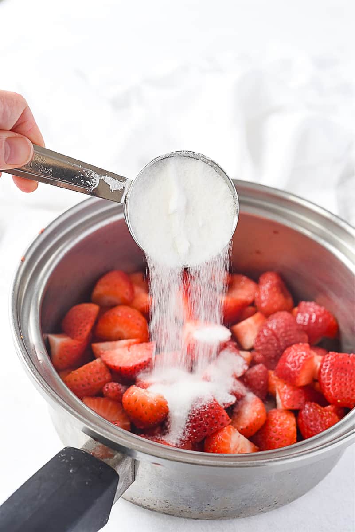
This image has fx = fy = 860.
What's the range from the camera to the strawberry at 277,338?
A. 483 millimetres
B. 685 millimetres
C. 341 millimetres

A

